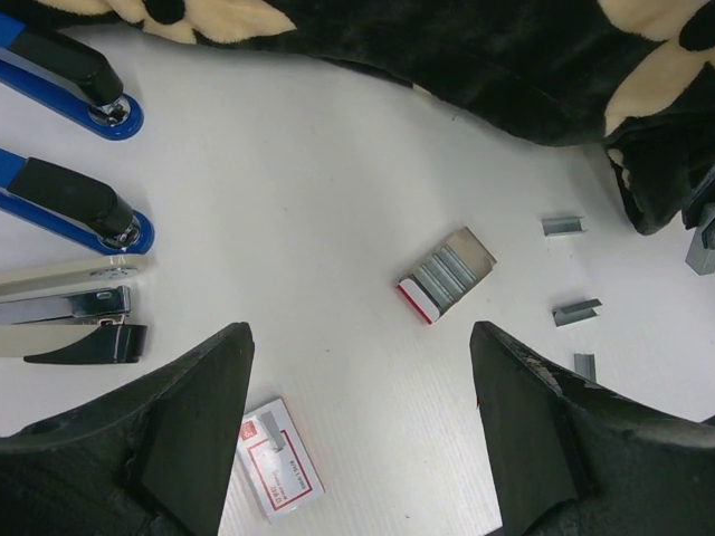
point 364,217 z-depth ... 375 mm
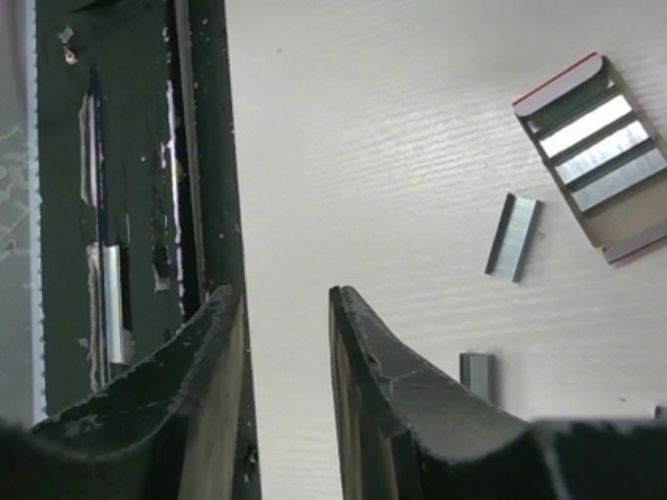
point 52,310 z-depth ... 416 mm
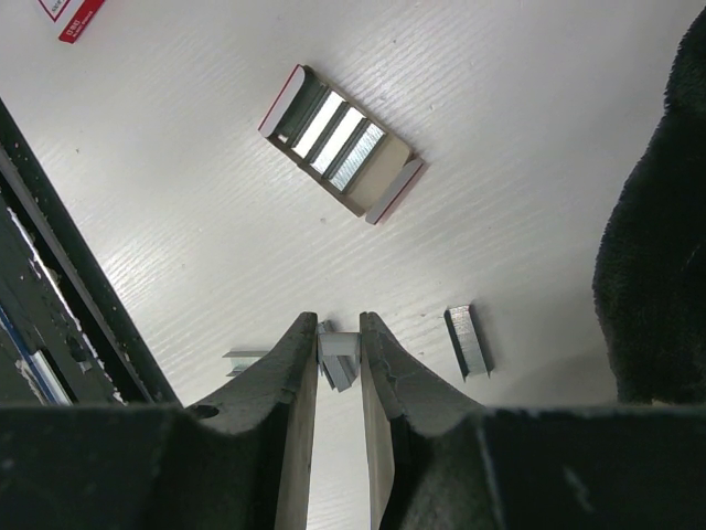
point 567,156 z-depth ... 208 mm
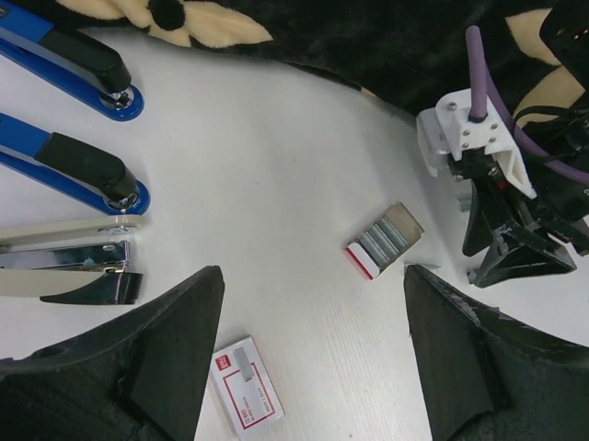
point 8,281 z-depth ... 304 mm
